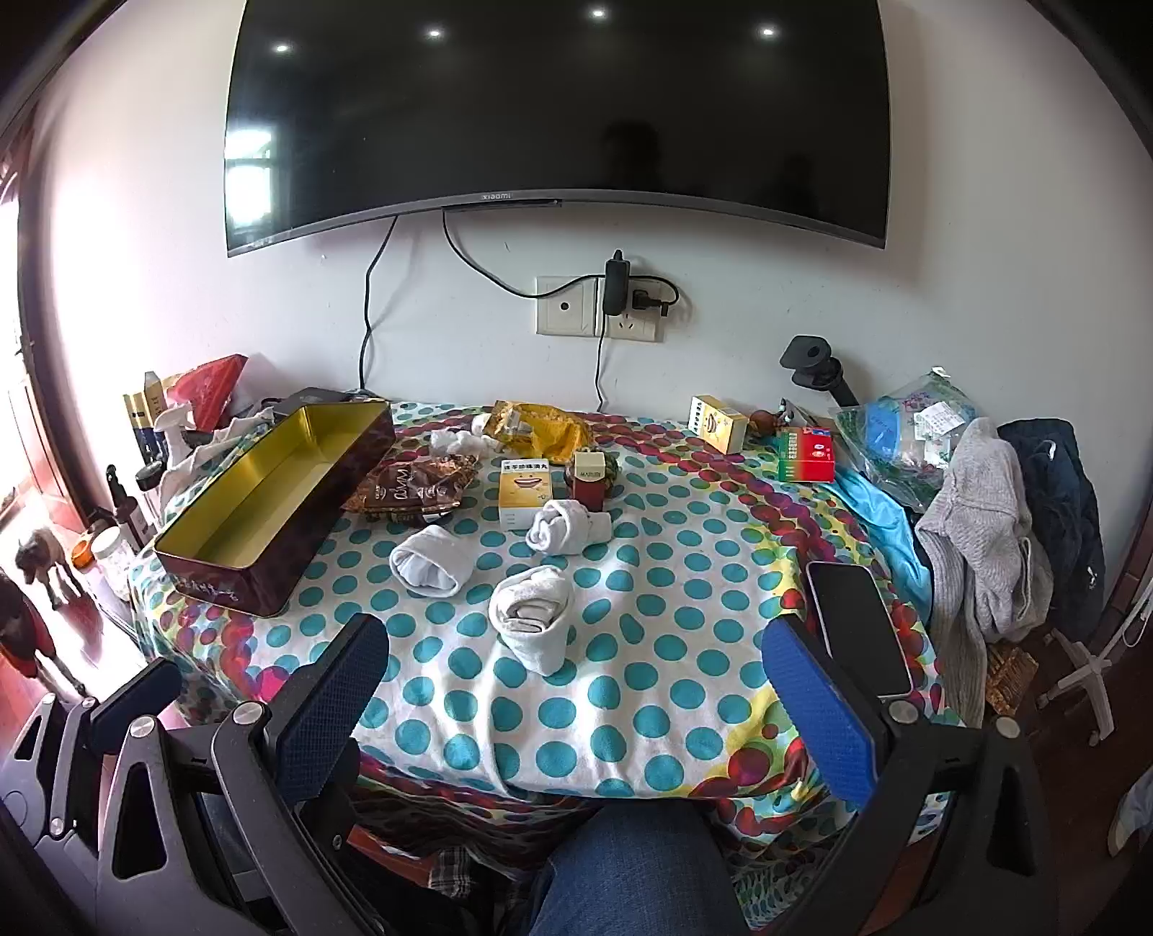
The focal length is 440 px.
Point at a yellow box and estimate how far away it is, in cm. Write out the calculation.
Pixel: (524, 490)
Edges: (498, 495), (553, 495)
Span in the image = 553 - 498 = 55 px
Actual span ≈ 5.2 cm
Depth = focal length · actual span / span in the image = 440 · 5.2 / 55 = 41.6 cm
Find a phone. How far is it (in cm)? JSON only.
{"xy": [858, 623], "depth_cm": 29.8}
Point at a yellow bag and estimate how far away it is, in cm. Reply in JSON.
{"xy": [537, 425], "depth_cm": 52.8}
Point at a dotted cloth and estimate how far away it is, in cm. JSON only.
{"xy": [649, 649], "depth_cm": 30.5}
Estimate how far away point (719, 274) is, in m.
0.527
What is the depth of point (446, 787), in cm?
26.3
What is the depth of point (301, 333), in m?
0.644
